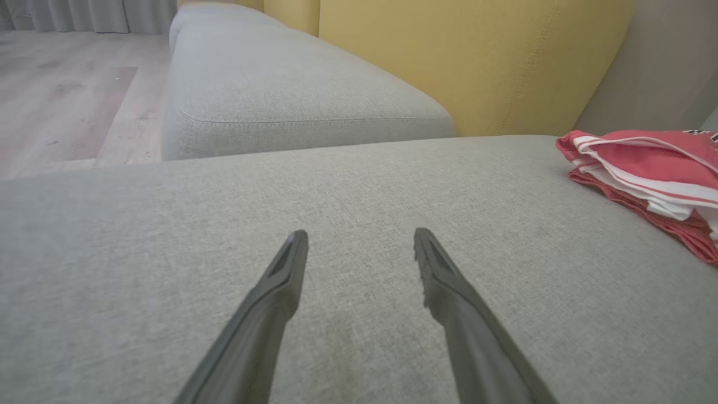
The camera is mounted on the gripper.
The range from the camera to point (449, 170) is 0.256 m.
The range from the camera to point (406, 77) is 0.784 m.
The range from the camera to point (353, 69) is 0.644 m.
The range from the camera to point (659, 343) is 0.130 m.
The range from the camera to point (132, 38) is 2.294 m.
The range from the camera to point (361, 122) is 0.486 m.
